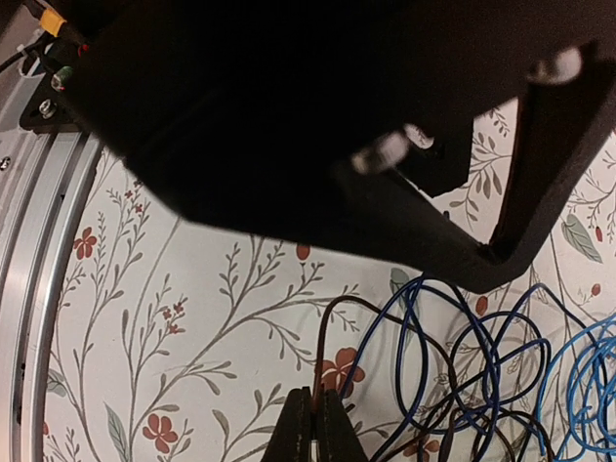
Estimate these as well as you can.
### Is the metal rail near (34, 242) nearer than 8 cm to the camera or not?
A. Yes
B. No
B

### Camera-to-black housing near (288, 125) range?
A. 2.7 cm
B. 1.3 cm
A

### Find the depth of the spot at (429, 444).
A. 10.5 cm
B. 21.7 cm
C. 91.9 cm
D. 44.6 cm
A

